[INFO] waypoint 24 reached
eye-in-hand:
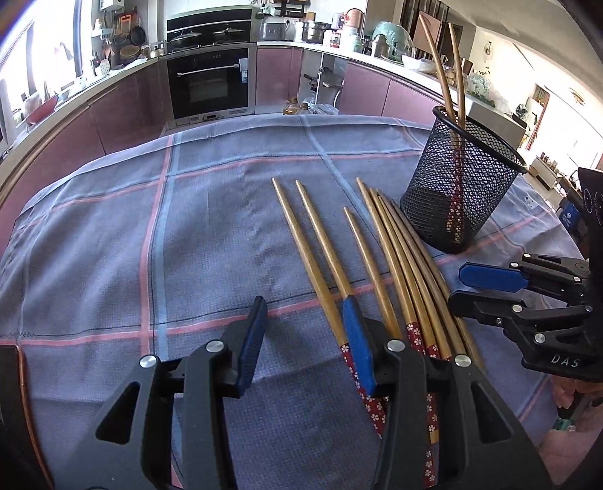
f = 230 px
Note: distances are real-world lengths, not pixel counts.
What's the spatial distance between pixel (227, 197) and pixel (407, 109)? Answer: About 885 millimetres apart.
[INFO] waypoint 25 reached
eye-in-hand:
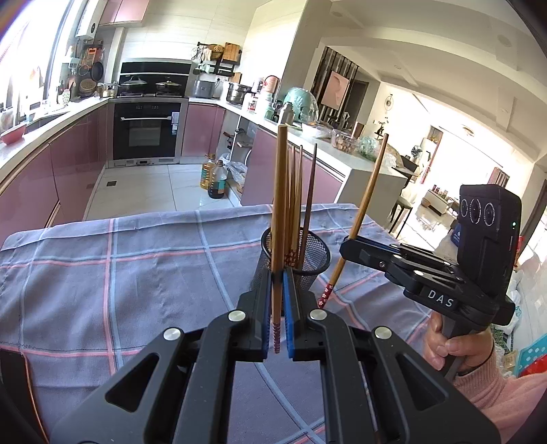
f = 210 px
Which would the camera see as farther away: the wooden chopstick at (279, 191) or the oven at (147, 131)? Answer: Looks like the oven.
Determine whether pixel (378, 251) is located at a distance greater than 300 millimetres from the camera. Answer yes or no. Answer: No
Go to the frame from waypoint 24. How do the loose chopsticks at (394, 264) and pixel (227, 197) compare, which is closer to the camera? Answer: I'd say the loose chopsticks at (394, 264).
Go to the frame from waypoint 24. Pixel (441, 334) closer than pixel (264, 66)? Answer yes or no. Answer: Yes
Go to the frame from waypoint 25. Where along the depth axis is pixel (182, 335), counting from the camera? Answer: It's 64 millimetres away.
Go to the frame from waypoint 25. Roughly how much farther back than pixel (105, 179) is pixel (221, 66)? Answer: It's 550 millimetres deeper.
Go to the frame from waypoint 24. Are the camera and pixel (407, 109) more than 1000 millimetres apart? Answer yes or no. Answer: No
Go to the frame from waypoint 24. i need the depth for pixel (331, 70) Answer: About 1275 millimetres.
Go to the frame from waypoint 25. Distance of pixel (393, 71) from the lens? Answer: Estimated at 2852 millimetres.
